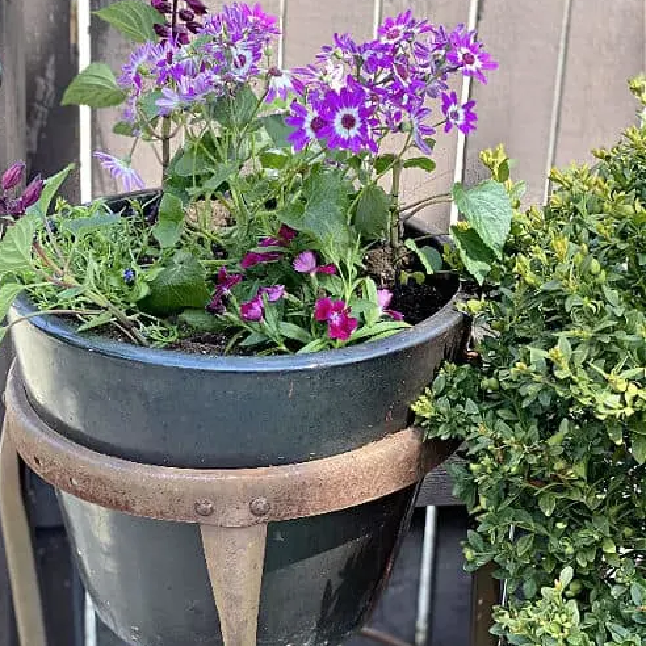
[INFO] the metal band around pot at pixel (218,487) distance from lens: 1.6 m
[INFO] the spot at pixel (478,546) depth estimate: 1.6 m
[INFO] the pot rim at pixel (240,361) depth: 1.5 m
